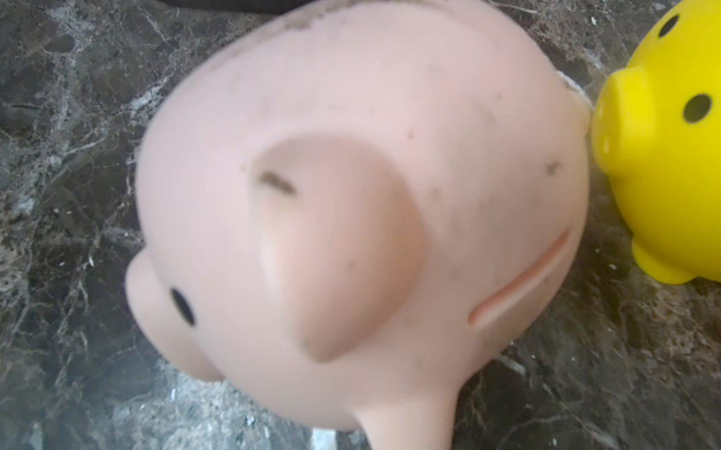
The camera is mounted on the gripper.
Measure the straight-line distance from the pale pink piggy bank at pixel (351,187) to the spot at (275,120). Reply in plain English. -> 1.8 cm or so.
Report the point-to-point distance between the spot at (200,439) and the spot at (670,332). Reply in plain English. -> roughly 18.7 cm
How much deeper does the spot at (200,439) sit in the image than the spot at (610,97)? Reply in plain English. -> Looks like 2.0 cm.
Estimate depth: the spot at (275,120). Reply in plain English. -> It's roughly 6.7 cm from the lens.
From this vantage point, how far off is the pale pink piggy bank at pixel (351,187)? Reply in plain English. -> It's 6.0 cm away.
